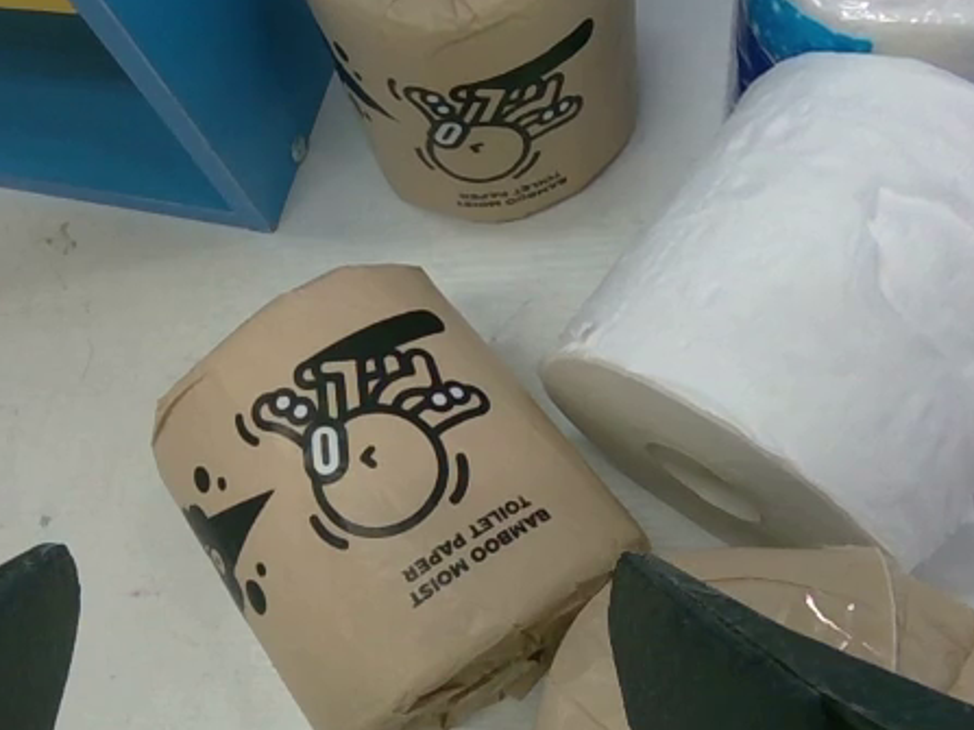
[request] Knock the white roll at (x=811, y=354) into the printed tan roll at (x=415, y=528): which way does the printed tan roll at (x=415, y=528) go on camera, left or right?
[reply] left
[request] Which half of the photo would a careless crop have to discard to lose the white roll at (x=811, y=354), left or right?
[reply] right
